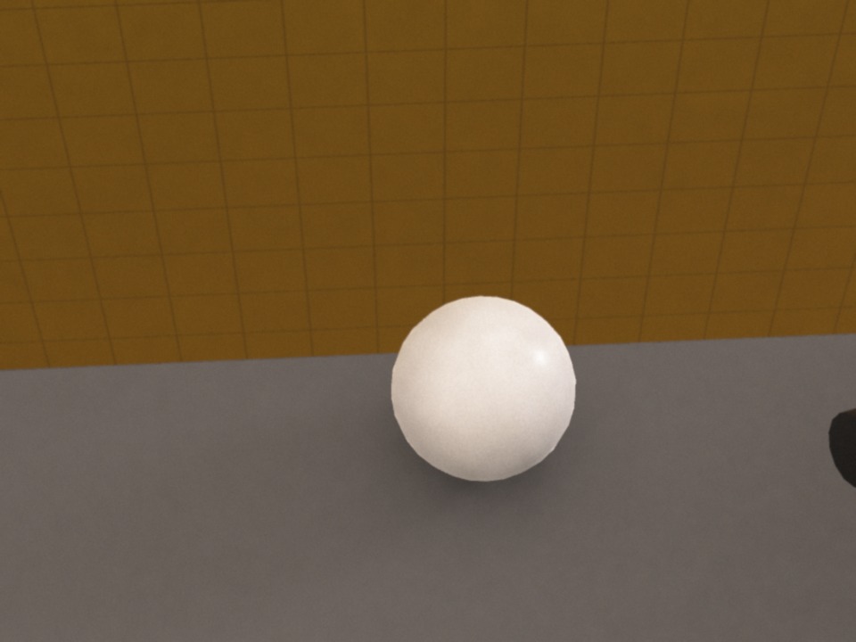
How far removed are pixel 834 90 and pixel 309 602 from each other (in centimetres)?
60.4

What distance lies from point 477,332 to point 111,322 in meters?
0.689

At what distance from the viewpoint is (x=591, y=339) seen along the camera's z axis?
134.7 cm

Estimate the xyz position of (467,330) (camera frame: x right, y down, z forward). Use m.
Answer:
(0.013, 0.003, 0.651)

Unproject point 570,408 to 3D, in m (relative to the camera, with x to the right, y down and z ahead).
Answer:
(0.047, 0.029, 0.664)

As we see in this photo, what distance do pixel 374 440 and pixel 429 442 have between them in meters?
0.047

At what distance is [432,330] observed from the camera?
658 mm

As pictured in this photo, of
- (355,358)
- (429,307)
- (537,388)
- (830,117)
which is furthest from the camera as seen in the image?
(429,307)

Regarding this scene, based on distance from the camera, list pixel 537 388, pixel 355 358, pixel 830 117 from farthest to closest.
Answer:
pixel 830 117
pixel 355 358
pixel 537 388

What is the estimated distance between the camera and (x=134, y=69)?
1111 mm

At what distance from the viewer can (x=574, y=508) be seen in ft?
2.241

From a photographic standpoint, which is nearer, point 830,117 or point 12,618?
point 12,618

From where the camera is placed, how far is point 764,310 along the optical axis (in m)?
1.330

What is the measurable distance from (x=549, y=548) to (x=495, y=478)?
0.031m

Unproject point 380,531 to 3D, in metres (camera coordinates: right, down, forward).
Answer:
(-0.016, 0.071, 0.678)

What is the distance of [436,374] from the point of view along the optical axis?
0.649 meters

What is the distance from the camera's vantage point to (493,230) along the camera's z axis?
49.01 inches

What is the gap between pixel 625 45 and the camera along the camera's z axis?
111.5 cm

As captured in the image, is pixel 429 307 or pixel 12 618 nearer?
pixel 12 618

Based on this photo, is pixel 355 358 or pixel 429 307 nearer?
pixel 355 358

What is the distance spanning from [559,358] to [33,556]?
0.187 metres

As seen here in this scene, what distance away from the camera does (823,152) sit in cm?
120.0
